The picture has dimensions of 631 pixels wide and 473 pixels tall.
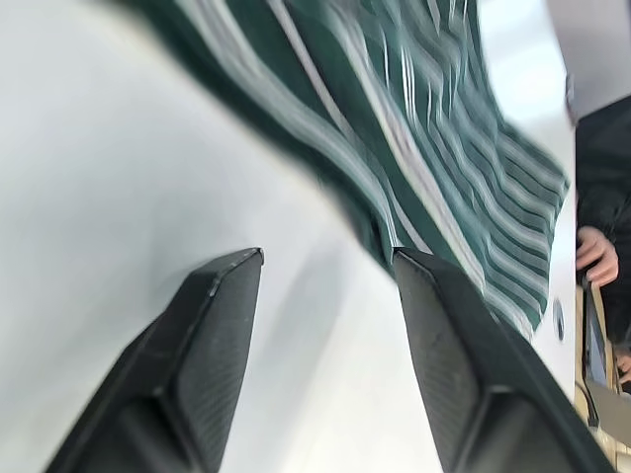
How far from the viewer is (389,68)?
0.494 ft

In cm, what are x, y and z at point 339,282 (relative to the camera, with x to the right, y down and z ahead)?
(1.0, 1.9, 12.2)

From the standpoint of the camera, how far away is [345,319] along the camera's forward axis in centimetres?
12.3

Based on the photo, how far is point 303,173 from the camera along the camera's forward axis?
11.8cm

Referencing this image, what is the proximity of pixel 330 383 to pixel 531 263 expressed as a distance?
231 mm

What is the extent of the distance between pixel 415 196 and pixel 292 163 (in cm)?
7.3

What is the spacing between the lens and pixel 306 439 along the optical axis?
0.100m

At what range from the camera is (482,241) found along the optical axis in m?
0.211

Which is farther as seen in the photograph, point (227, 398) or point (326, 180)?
point (326, 180)

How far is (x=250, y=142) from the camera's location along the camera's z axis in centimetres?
10.6

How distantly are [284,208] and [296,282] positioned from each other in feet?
0.094

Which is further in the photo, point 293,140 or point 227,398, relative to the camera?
point 293,140

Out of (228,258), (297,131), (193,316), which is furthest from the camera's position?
(297,131)

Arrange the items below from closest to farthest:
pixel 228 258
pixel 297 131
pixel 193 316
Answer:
pixel 193 316
pixel 228 258
pixel 297 131

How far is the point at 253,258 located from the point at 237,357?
0.028 meters

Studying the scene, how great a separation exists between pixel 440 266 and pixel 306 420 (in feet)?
0.236

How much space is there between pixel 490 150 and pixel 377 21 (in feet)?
0.473

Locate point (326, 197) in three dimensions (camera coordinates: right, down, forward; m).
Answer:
(0.005, -0.016, 0.123)

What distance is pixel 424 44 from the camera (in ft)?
0.596

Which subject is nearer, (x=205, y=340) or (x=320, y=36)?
(x=205, y=340)

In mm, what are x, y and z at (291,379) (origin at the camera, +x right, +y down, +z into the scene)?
(-8, 50, 102)

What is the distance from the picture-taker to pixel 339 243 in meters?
0.124

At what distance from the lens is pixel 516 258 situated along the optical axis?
24.3 cm
